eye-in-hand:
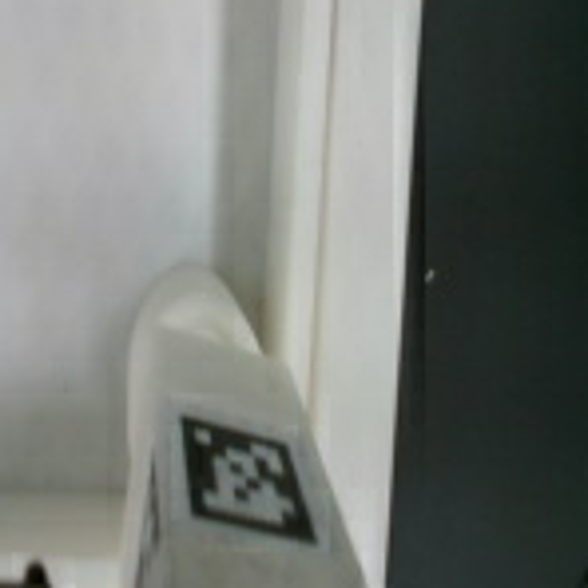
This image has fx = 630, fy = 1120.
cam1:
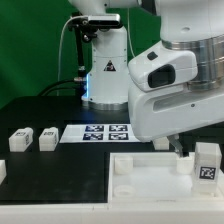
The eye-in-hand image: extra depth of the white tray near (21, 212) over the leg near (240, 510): 60mm.
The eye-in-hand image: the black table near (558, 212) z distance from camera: 194mm.
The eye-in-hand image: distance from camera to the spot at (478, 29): 182mm.
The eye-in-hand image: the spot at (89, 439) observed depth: 160mm.
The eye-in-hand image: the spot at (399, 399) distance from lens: 186mm.
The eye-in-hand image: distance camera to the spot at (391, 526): 189mm.
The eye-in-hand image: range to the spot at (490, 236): 189mm.
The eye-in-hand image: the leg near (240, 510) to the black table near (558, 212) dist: 138mm.
